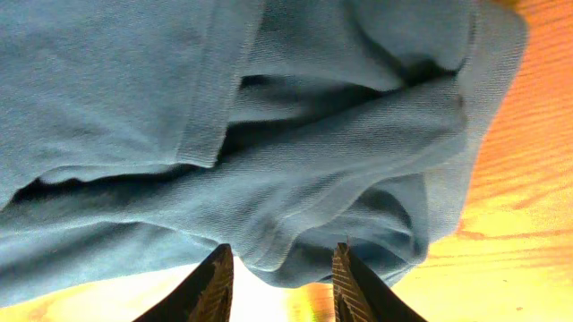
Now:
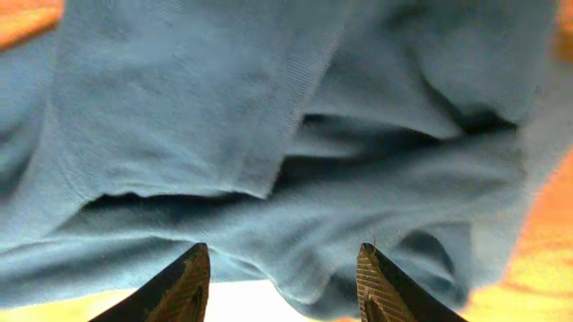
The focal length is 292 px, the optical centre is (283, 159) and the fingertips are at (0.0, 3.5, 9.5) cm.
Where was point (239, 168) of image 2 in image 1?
[182, 140]
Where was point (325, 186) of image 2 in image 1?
[273, 150]
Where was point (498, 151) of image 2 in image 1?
[439, 100]
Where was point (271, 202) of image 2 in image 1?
[220, 172]
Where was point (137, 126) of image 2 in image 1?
[60, 101]
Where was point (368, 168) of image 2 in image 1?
[314, 128]
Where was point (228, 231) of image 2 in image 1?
[181, 207]
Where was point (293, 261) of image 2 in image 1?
[251, 231]
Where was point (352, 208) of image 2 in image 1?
[304, 171]
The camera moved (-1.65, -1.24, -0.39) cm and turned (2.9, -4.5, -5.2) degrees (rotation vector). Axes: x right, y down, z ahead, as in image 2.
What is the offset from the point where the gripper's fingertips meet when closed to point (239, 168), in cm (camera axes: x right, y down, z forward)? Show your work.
Same point in image 1: (182, 140)
Lens distortion: small
With the camera's turn undone = (182, 140) rotated by (-2.9, 4.5, 5.2) degrees = (209, 147)
Parallax in x = 209 - 239 = -30 px
Pixels from centre = 209 - 283 = -74 px
Depth = (focal length * move right - pixels from centre * move ahead) / parallax = (292 * (-1.65) - (-74) * (-0.39)) / (-30) = (-481.8 - 28.86) / (-30) = -510.66 / (-30) = 17.0 cm
Right of the camera = (x - centre x) * depth / focal length = (239 - 283) * 17.0 / 292 = -2.6 cm
Down from the camera = (y - centre y) * depth / focal length = (168 - 159) * 17.0 / 292 = 0.5 cm
From the fingertips = (right, down, depth) - fingertips = (-2.6, 0.5, 17.0) - (0.0, 3.5, 9.5) = (-2.6, -3.0, 7.5) cm
If I closed now, would that point be between the fingertips? no
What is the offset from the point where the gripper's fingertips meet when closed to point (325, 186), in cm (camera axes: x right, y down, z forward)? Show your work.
Same point in image 1: (273, 150)
Lens distortion: small
With the camera's turn undone = (273, 150) rotated by (-2.9, 4.5, 5.2) degrees = (296, 165)
Parallax in x = 296 - 325 = -29 px
Pixels from centre = 296 - 283 = 13 px
Depth = (focal length * move right - pixels from centre * move ahead) / parallax = (292 * (-1.65) - 13 * (-0.39)) / (-29) = (-481.8 - (-5.07)) / (-29) = -476.73 / (-29) = 16.4 cm
Right of the camera = (x - centre x) * depth / focal length = (325 - 283) * 16.4 / 292 = 2.4 cm
Down from the camera = (y - centre y) * depth / focal length = (186 - 159) * 16.4 / 292 = 1.5 cm
From the fingertips = (right, down, depth) - fingertips = (2.4, 1.5, 16.4) - (0.0, 3.5, 9.5) = (2.4, -2.0, 6.9) cm
If I closed now, would that point be between the fingertips? no
